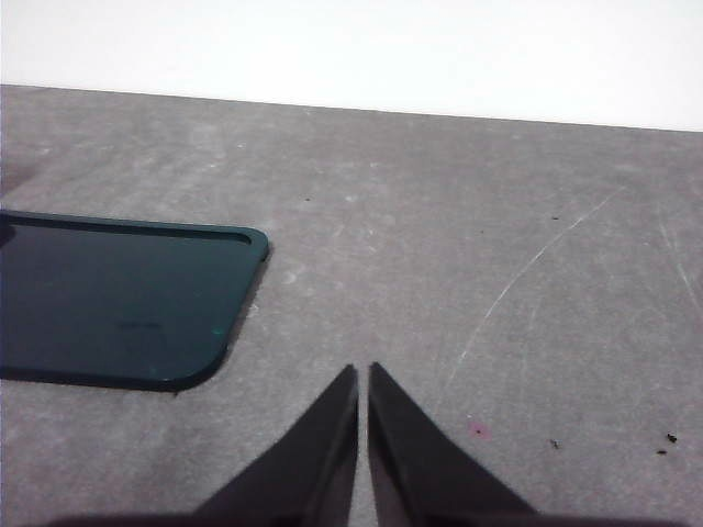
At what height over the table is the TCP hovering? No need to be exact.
11 cm
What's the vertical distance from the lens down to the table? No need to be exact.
21 cm
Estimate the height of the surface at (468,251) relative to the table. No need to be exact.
0 cm
